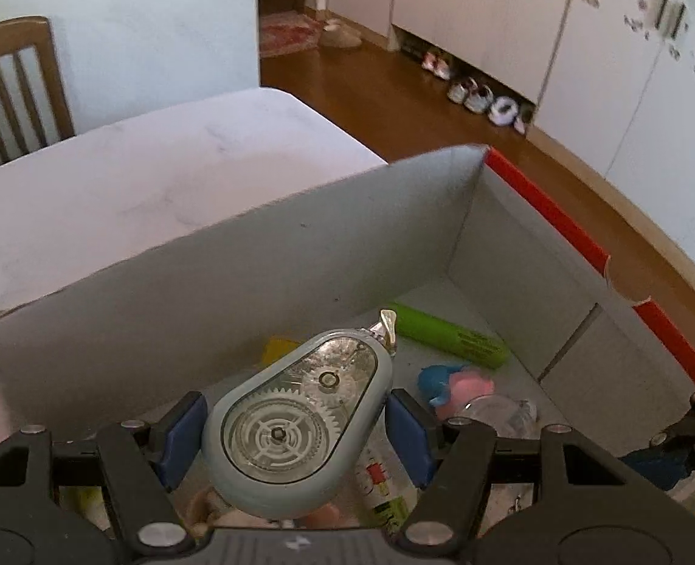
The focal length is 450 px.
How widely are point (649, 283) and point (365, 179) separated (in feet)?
5.414

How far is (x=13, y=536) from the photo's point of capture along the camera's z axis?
0.147 feet

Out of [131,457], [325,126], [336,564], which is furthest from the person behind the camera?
[325,126]

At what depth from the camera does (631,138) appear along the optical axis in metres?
1.465

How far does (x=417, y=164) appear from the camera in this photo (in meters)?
0.224

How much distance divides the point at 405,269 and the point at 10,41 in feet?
3.220

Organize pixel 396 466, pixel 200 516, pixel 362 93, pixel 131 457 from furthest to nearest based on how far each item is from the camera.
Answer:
pixel 362 93 → pixel 396 466 → pixel 200 516 → pixel 131 457

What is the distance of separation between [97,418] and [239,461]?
0.129m

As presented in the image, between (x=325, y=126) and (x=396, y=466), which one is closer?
(x=396, y=466)

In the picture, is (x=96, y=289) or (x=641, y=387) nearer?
(x=96, y=289)

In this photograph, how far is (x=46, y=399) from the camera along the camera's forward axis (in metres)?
0.175

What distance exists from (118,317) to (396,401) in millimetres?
122

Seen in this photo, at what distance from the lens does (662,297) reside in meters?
1.388

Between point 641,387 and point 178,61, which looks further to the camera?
point 178,61

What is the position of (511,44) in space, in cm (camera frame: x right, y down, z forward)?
(74.9, -104.2, 172.1)

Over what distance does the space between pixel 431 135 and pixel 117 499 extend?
1938 millimetres

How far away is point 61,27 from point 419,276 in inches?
39.47

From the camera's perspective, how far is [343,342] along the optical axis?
167 mm

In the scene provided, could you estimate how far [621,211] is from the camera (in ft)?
5.358

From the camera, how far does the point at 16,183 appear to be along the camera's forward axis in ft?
1.138

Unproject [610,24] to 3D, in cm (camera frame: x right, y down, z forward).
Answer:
(101.6, -95.7, 129.2)

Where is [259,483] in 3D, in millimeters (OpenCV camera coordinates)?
(-25, 59, 122)

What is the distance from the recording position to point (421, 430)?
107 millimetres
